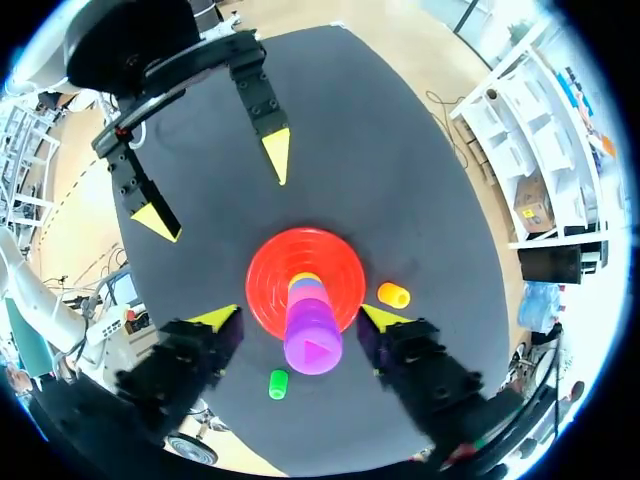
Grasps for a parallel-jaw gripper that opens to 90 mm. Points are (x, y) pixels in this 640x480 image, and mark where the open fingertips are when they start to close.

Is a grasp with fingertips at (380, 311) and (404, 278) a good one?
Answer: Yes

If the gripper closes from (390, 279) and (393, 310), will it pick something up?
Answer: Yes

